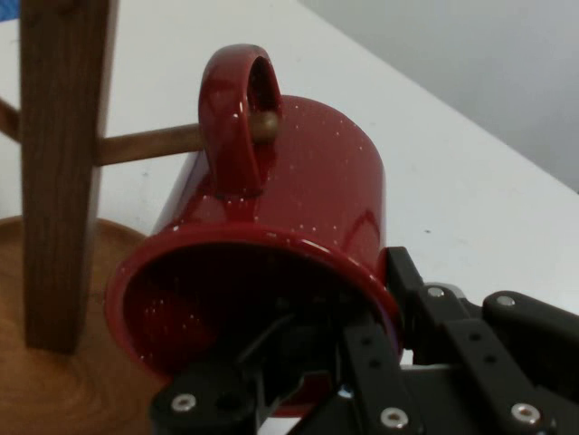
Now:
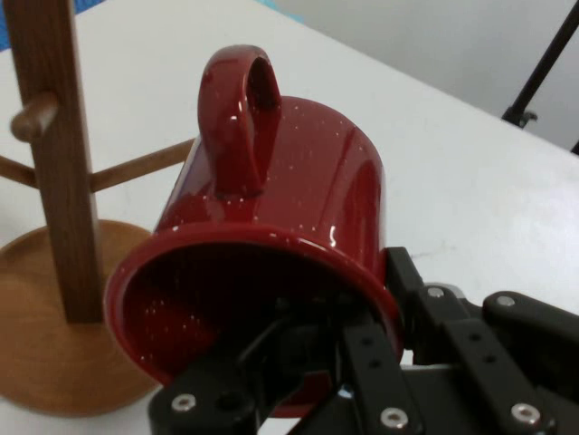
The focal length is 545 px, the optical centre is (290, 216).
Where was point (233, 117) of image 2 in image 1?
moved
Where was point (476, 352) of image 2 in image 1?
on the gripper
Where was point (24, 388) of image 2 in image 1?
out of view
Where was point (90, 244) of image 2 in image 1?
[78, 241]
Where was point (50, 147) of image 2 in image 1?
[48, 77]
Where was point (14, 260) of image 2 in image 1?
out of view
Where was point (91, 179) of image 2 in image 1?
[101, 147]
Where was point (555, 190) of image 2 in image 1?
out of view
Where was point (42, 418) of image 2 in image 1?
out of view
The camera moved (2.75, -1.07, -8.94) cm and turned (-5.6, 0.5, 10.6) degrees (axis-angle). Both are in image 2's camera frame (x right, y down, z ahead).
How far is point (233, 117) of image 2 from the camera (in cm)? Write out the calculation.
In image 1: it moved, so can't triangulate
Estimated depth ≈ 13.9 cm
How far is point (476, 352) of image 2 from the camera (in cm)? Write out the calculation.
In image 1: it moves with the camera, so can't triangulate
Estimated depth ≈ 11.1 cm
